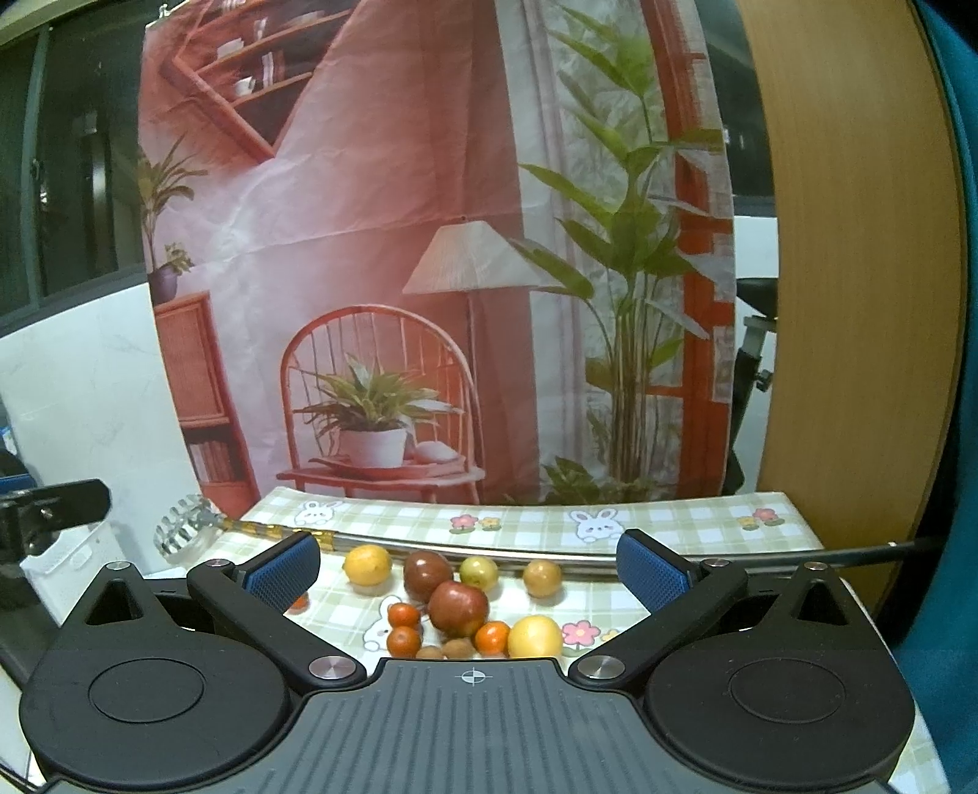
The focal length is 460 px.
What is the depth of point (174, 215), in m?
0.78
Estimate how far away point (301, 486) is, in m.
0.99
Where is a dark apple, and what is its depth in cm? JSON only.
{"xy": [456, 608], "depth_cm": 45.1}
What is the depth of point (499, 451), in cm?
90.0
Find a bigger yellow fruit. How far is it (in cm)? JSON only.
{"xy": [535, 635], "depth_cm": 40.4}
